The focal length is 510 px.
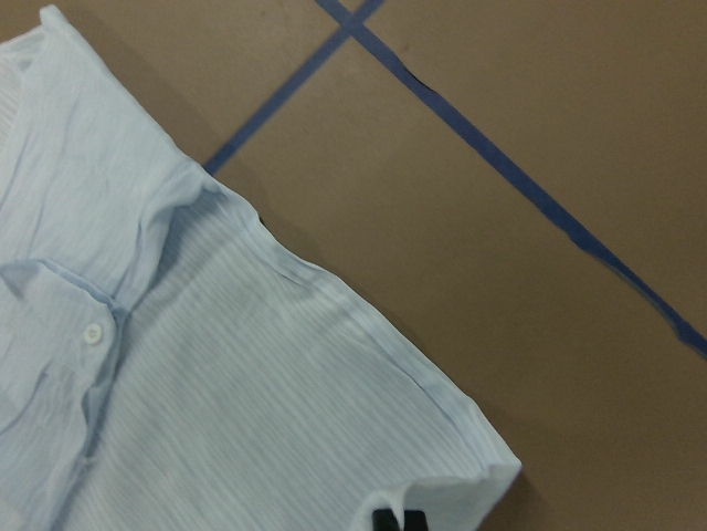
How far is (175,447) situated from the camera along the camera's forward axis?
29.2 cm

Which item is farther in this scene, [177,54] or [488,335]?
[177,54]

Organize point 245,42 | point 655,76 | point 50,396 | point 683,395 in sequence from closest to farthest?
1. point 683,395
2. point 655,76
3. point 50,396
4. point 245,42

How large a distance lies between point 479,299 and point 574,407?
74 mm

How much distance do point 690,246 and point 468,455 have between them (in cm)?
16.1

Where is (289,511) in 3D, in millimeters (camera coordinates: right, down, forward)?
(-35, 132, 271)

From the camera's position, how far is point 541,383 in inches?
10.79

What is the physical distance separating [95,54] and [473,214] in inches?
10.89

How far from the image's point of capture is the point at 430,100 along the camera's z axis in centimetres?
31.2

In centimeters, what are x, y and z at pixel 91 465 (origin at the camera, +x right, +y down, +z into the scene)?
(-15.7, 12.0, 30.4)

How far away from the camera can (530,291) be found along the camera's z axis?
0.28 metres

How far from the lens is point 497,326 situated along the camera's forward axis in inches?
11.22

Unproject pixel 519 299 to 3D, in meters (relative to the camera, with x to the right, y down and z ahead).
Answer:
(0.092, 0.020, 0.285)

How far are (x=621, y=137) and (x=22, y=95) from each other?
0.39 metres

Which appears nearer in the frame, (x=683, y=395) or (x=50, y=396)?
(x=683, y=395)

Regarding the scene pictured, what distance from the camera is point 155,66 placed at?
0.35 m

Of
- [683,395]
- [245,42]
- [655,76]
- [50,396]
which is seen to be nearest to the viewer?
[683,395]

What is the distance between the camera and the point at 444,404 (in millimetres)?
266

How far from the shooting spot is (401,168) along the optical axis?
12.22 inches

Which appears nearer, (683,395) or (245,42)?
(683,395)

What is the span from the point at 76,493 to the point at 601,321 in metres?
0.32

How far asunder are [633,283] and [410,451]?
0.15 meters

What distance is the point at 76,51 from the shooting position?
34.8 centimetres
